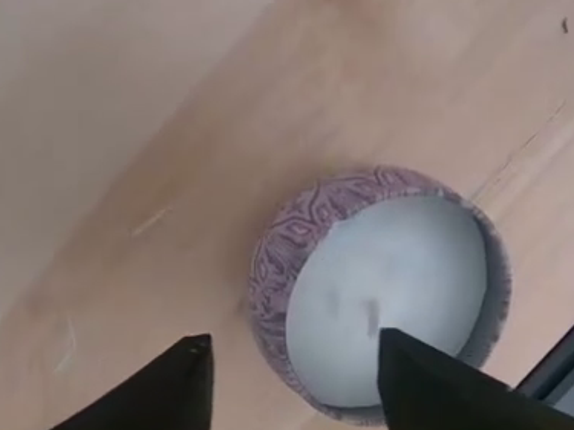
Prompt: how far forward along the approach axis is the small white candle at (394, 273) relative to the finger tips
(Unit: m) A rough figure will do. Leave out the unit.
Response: 0.02

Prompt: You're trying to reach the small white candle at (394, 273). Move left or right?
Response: right

